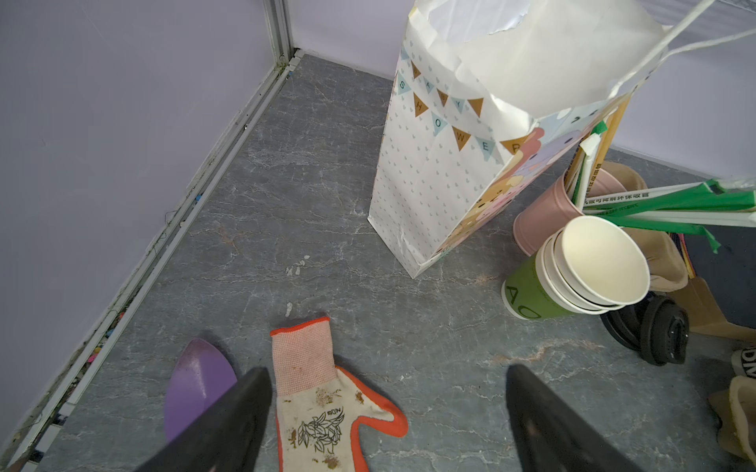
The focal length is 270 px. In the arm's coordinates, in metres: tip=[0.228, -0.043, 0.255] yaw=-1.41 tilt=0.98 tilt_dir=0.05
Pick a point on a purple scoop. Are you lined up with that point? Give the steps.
Purple scoop: at (201, 380)
Spot straight below the gripper: (348, 386)
Error right in the image ≈ -0.157 m
Error up in the image ≈ 0.005 m
Image right, in the arm's axes = (cos(yaw), sin(yaw)) = (cos(-1.41), sin(-1.41)) = (0.160, -0.987)
Image up, in the arm's axes = (-sin(yaw), cos(yaw)) = (0.987, 0.160)
Move = error right × image right + error up × image up = -0.157 × (0.160, -0.987) + 0.005 × (0.987, 0.160) = (-0.020, 0.156) m
Goal = tip + move = (0.228, -0.043) + (-0.020, 0.156) = (0.208, 0.113) m
Length of the move = √((-0.020)² + 0.156²) = 0.157 m
Lined up (within 0.02 m)? 0.157 ≥ 0.02, so no
